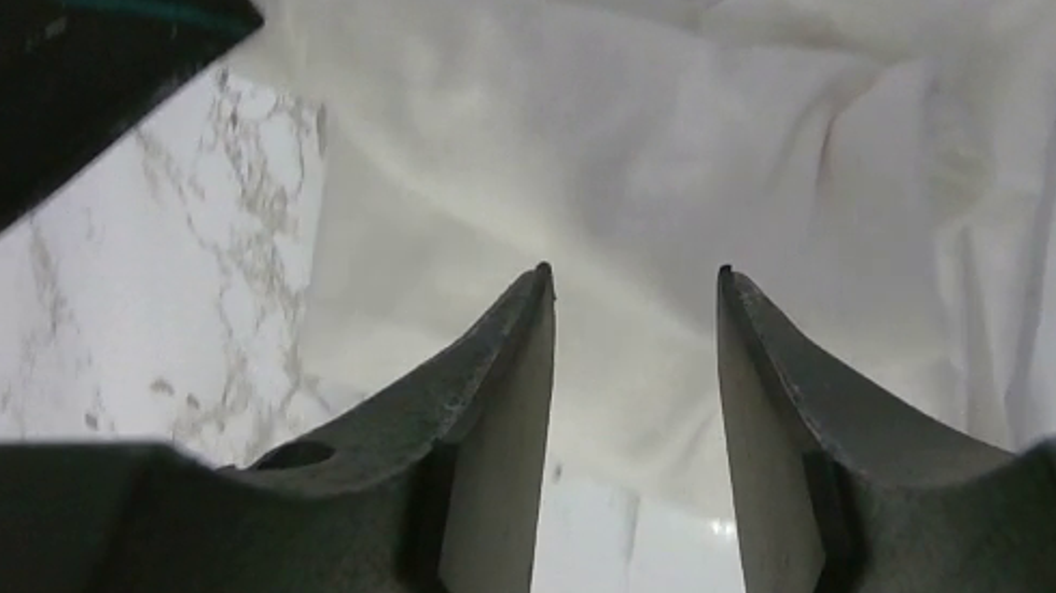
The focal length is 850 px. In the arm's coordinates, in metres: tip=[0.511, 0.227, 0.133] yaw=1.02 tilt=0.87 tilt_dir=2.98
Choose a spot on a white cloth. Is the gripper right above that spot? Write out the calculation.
White cloth: pixel (852, 42)
Spot straight below the gripper: (794, 213)
Error right in the picture ≈ 0.019 m
Error up in the picture ≈ 0.049 m
Picture right, in the arm's axes = (cos(yaw), sin(yaw)) = (cos(1.02), sin(1.02)) = (0.523, 0.852)
Picture up, in the arm's axes = (-sin(yaw), cos(yaw)) = (-0.852, 0.523)
Move = error right × picture right + error up × picture up = 0.019 × (0.523, 0.852) + 0.049 × (-0.852, 0.523) = (-0.032, 0.042) m
Target = tip + move = (0.511, 0.227) + (-0.032, 0.042) = (0.479, 0.269) m
Distance to move = √((-0.032)² + 0.042²) = 0.053 m
Lined up (within 0.02 m)? 0.053 ≥ 0.02, so no
